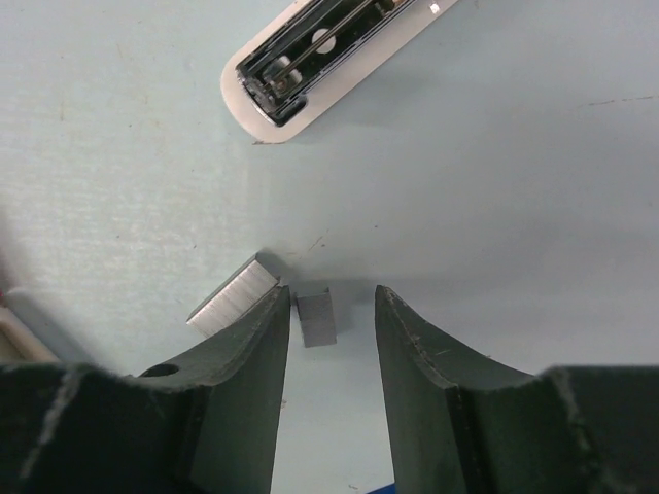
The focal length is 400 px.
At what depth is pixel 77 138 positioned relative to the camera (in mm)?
131

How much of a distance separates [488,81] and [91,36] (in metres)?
0.13

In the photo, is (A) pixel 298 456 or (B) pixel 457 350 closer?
(B) pixel 457 350

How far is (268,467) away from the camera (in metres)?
0.10

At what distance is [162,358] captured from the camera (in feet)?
0.52

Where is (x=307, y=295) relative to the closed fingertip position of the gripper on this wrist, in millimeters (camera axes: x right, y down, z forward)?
(-9, 0, 2)

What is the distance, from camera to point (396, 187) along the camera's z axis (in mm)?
144

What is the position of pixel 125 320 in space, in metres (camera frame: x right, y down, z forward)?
(-0.079, 0.027, 0.152)

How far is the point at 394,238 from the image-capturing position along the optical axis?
5.89 inches

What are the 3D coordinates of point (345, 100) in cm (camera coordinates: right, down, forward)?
(0.4, -5.0, 13.4)

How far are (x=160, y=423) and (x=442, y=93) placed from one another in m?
0.13

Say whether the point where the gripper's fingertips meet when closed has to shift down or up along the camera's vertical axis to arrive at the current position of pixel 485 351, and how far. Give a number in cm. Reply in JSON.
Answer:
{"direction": "down", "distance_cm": 2.6}

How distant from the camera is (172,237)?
143 mm

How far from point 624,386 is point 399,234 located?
11.7cm

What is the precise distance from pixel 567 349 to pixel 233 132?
16.0 centimetres

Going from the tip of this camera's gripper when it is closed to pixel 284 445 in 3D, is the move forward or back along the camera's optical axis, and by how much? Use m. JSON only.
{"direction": "forward", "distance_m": 0.025}

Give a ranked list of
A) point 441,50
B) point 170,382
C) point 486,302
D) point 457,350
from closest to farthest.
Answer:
point 170,382 → point 457,350 → point 441,50 → point 486,302

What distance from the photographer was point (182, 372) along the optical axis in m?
0.07

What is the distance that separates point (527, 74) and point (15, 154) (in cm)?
17.3

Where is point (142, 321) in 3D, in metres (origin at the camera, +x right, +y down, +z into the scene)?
(-0.073, 0.027, 0.152)

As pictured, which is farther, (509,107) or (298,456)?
(298,456)

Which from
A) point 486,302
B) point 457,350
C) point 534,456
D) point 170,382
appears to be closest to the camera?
point 534,456

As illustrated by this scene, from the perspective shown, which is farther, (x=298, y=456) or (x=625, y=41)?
(x=298, y=456)

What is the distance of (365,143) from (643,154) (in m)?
0.10

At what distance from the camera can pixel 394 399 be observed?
0.334 feet

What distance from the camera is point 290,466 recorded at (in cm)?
17.8

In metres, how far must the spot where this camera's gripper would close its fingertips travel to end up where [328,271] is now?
0.009
